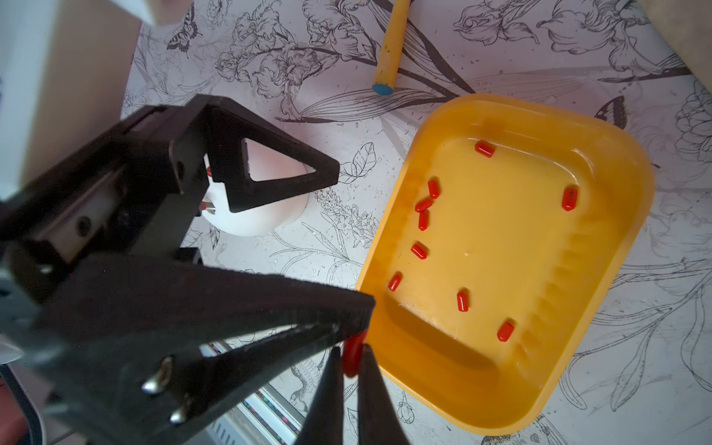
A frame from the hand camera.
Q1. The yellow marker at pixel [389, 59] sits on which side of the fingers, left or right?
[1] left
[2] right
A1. 2

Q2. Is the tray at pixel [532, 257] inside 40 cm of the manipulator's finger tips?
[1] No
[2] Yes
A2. 2

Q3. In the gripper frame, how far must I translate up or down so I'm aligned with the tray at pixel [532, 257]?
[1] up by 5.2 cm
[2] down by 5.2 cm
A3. 2

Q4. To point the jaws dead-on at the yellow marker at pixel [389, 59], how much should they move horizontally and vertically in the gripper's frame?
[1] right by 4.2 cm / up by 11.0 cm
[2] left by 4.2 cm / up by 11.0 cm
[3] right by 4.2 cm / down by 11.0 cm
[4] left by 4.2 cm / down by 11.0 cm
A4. 1

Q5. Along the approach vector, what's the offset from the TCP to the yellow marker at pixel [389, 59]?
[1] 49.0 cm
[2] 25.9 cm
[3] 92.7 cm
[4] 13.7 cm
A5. 2

